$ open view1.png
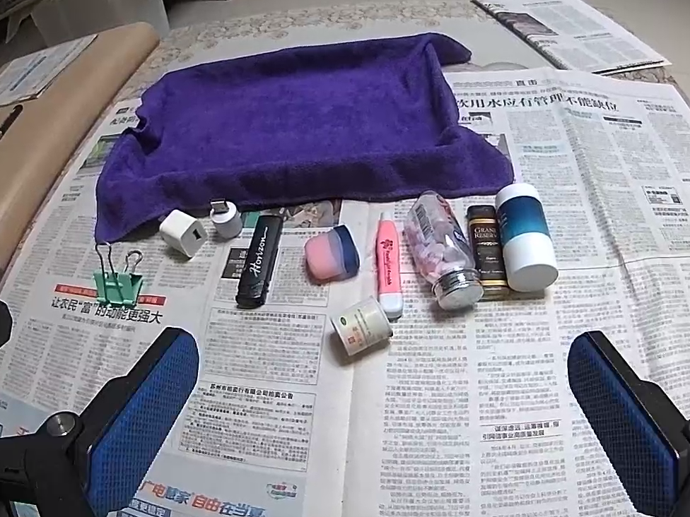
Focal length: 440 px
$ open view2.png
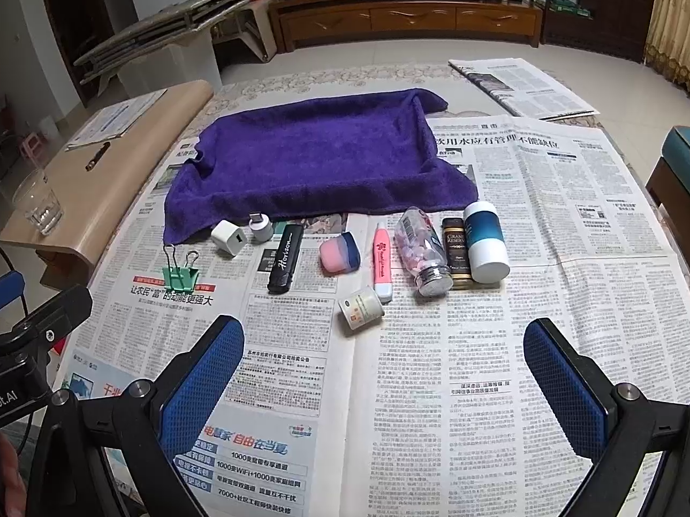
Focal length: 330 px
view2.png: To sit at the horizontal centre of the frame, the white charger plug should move right.
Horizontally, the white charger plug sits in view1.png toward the left.
